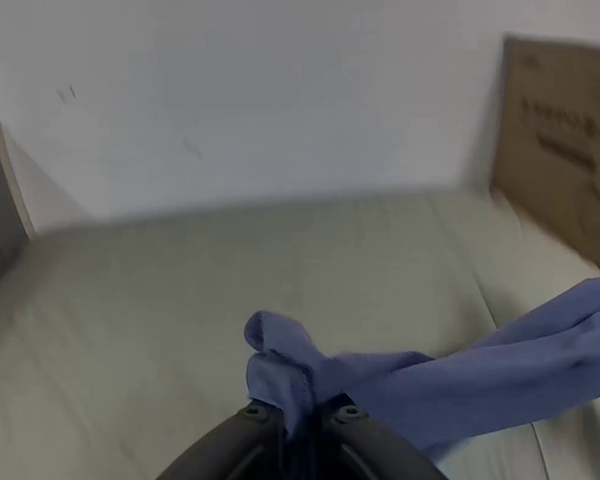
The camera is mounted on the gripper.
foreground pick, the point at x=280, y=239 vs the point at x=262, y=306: The point at x=262, y=306.
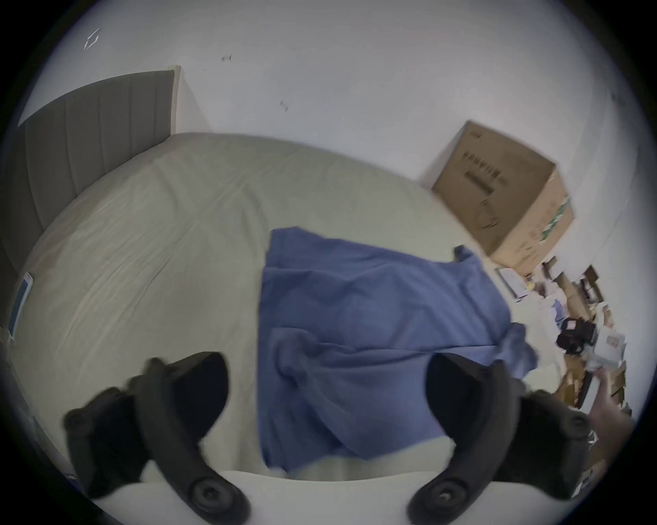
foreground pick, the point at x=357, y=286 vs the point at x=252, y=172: The point at x=357, y=286.
